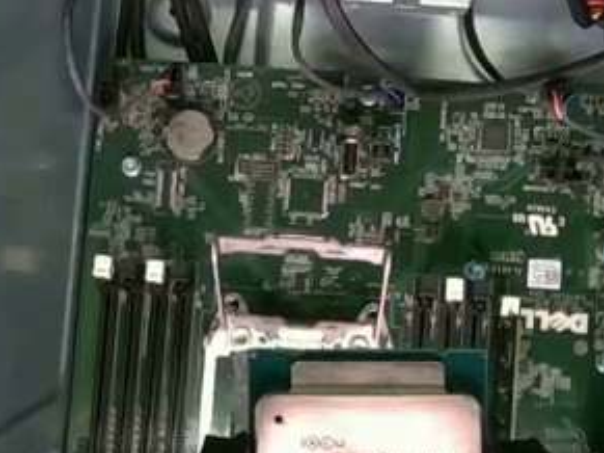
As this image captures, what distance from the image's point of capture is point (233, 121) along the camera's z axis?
33.3 centimetres

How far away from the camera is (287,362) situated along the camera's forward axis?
0.516 ft

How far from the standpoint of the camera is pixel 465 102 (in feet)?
1.08

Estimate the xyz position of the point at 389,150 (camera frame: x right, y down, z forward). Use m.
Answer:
(0.035, -0.031, 0.329)

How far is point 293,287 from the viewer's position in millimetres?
333

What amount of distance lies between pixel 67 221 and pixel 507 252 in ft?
0.57

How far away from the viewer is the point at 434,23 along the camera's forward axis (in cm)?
34.2

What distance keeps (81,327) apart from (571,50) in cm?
23.2

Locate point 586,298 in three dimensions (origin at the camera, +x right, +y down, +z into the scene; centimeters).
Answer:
(11.2, 2.8, 32.8)

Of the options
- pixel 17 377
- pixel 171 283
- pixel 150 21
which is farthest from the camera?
pixel 150 21

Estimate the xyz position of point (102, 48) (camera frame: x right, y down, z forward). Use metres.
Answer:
(-0.083, -0.074, 0.335)

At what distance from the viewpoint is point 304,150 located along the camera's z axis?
13.08 inches

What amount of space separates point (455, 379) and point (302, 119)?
0.623ft

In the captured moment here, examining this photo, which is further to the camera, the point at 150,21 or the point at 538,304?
the point at 150,21

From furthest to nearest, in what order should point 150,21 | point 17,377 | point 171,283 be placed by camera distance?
point 150,21, point 171,283, point 17,377

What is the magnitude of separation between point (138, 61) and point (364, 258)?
0.12 meters

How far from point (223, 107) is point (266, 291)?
77mm

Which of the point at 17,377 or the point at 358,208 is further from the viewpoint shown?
the point at 358,208

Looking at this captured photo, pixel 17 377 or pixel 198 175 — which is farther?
pixel 198 175

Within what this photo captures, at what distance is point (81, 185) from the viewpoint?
0.33 m

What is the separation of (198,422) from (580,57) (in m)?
0.22

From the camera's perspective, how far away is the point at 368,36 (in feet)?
1.13

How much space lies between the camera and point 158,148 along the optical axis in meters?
0.34
